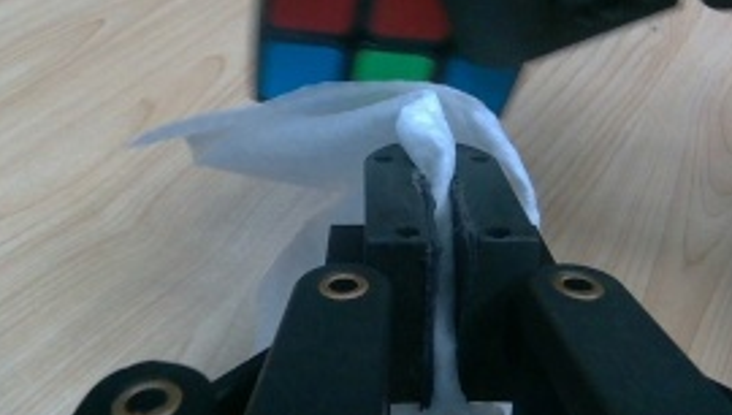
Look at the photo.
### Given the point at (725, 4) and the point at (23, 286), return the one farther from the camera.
point at (23, 286)

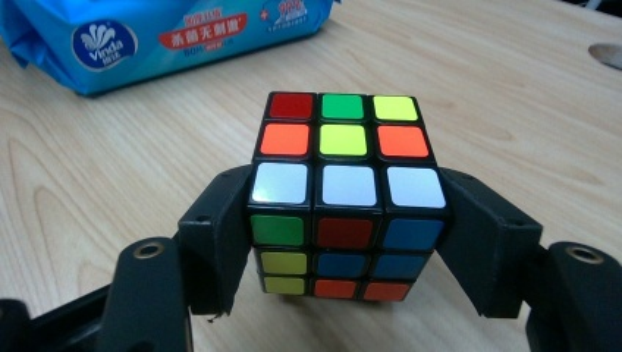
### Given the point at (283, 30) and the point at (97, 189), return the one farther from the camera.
point at (283, 30)

